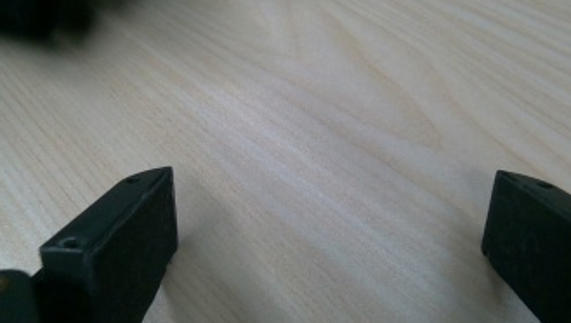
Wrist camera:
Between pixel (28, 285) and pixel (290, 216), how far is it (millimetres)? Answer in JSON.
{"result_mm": 64}
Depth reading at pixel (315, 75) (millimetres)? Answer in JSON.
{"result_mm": 129}
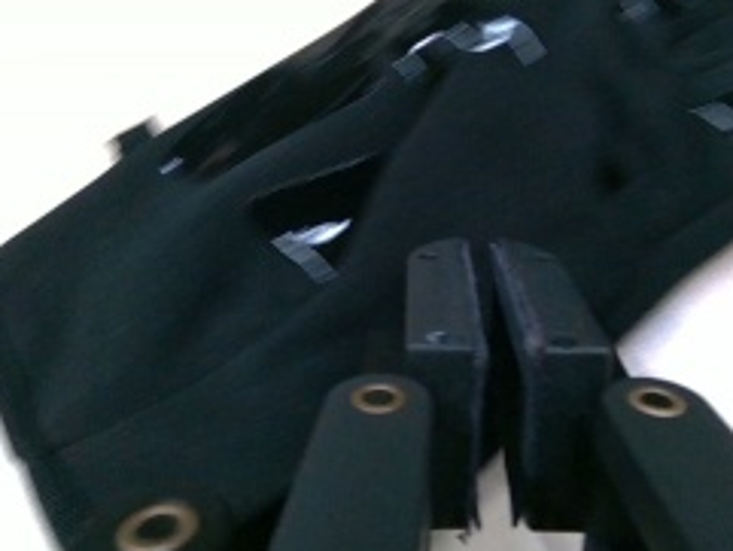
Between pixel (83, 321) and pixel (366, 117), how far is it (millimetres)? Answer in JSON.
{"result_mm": 71}
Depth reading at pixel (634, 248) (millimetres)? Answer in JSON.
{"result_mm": 118}
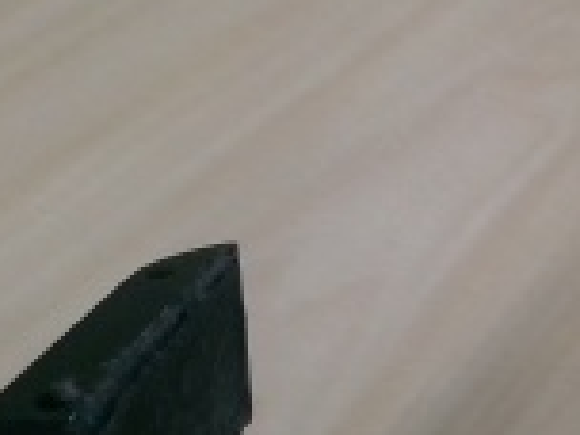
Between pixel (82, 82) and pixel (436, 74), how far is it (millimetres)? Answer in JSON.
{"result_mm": 97}
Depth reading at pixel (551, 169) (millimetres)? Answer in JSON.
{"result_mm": 223}
